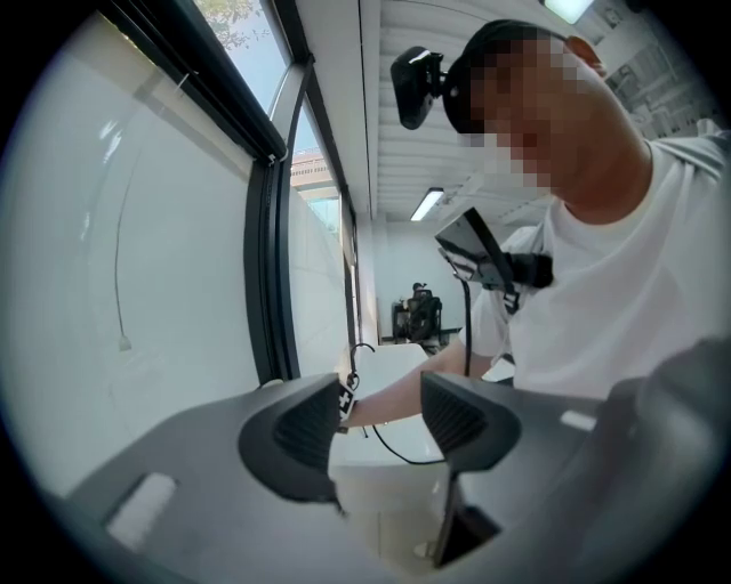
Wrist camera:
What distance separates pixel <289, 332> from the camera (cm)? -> about 44.8 centimeters
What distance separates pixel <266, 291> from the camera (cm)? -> about 40.3 centimeters
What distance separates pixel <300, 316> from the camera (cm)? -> about 73.2 centimeters
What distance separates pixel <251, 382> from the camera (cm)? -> about 35.7 centimeters
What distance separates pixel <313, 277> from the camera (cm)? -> about 92.4 centimeters
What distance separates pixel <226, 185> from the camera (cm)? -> about 29.8 centimeters
